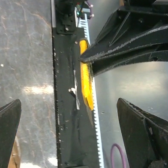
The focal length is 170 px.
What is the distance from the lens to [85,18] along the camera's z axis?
0.611 meters

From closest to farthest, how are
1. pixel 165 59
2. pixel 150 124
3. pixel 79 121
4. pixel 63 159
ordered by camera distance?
1. pixel 150 124
2. pixel 165 59
3. pixel 63 159
4. pixel 79 121

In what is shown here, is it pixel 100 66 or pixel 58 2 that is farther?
pixel 58 2

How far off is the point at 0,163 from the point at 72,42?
49.8cm

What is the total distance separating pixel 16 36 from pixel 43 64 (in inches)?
4.86

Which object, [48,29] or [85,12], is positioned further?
[85,12]

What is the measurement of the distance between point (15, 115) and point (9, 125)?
0.013 metres

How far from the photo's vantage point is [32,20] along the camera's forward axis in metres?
0.539

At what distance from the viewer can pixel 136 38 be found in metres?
0.177

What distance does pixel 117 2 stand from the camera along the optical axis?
68.3cm

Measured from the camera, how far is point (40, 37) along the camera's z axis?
53.4 centimetres

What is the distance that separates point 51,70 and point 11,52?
131 millimetres

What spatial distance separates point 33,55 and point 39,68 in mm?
45

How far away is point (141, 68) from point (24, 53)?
16.58 inches

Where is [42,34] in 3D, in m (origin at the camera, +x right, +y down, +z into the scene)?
(-0.137, -0.160, 0.538)

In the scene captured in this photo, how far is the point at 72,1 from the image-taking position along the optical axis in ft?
1.571

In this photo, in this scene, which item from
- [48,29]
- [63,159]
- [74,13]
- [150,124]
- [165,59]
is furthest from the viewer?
[74,13]

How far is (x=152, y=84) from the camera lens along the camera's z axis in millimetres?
635

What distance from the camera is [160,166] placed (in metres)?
0.083

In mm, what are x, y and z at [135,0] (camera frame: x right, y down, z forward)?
(61, -100, 204)

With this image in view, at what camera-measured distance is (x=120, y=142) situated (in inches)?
21.08

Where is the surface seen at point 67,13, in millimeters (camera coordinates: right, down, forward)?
(-58, -239, 563)

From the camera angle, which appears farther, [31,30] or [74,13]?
[74,13]
